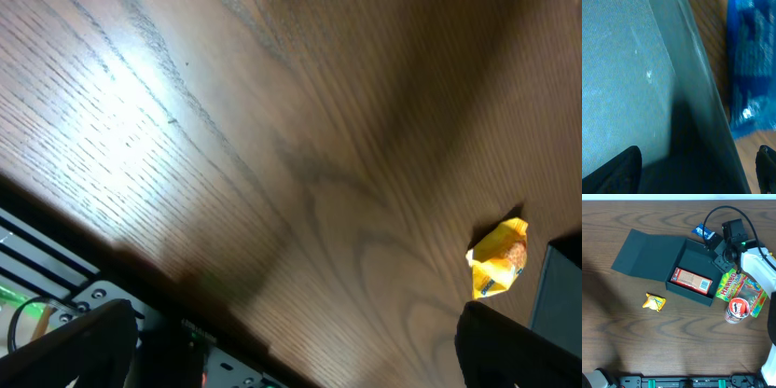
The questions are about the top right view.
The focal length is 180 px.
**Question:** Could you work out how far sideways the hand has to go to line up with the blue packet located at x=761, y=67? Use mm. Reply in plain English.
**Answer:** Compared with the fingertips, the blue packet located at x=761, y=67 sits off to the side by 44 mm to the right.

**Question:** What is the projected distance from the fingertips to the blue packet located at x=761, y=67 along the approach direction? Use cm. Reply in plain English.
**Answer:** Moving straight along its axis, the tool tip reaches the level of the blue packet located at x=761, y=67 after 4.7 cm.

